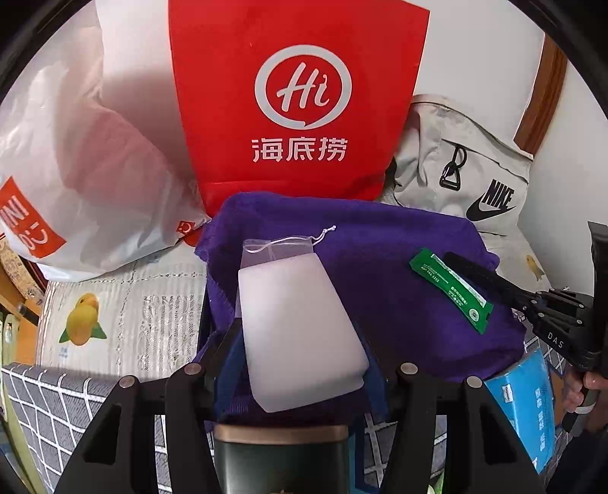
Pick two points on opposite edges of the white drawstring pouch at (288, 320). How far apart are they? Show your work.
Actual span ~ 4.9 cm
Edges: (242, 330), (344, 309)
Span in pixels = sqrt((344 - 242)**2 + (330 - 309)**2) = 104 px
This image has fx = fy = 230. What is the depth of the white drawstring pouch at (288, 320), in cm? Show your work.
Depth = focal length * actual span / span in pixels = 230 * 4.9 / 104 = 10.8 cm
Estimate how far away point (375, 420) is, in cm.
15.6
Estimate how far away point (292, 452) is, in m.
0.097
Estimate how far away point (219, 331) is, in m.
0.154
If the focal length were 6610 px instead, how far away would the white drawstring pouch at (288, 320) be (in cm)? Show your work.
Depth = focal length * actual span / span in pixels = 6610 * 4.9 / 104 = 311.4 cm
